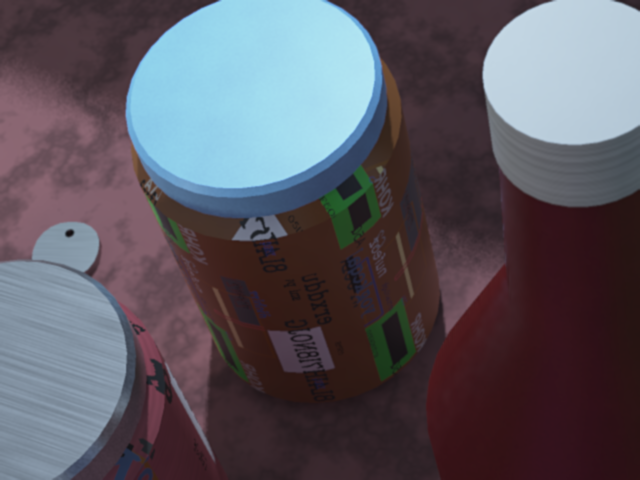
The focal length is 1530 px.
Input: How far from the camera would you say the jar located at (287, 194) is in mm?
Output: about 454 millimetres
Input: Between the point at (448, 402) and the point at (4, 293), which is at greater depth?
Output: the point at (4, 293)
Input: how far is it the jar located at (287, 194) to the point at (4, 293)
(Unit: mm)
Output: about 87 millimetres
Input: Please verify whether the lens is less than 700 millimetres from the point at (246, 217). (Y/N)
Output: Y
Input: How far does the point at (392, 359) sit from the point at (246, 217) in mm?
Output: about 109 millimetres
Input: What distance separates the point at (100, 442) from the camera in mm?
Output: about 409 millimetres
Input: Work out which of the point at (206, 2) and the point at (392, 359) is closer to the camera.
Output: the point at (392, 359)
